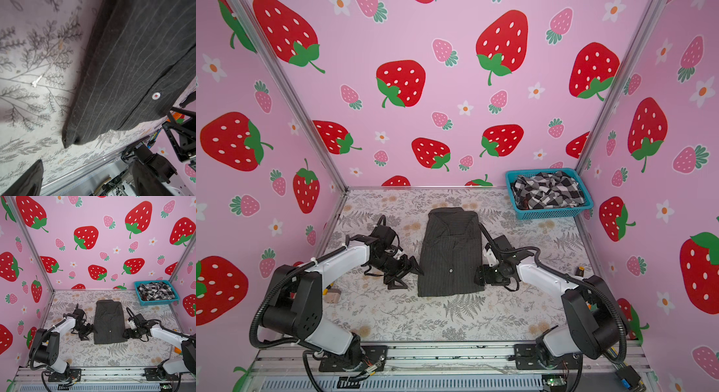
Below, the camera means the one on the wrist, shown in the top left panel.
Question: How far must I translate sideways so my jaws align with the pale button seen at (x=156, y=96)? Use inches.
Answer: I'd say 3.9 in to the right.

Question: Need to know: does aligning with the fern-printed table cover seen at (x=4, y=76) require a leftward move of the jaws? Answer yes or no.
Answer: yes

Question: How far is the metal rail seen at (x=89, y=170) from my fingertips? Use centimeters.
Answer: My estimate: 27.9 cm.

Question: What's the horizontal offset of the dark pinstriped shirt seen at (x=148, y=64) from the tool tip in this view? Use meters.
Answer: About 0.059 m to the right.

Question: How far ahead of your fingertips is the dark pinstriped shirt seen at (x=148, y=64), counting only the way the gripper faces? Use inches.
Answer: Approx. 1.9 in.

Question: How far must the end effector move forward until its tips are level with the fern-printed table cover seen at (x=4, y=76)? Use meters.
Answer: The fern-printed table cover seen at (x=4, y=76): 0.013 m.

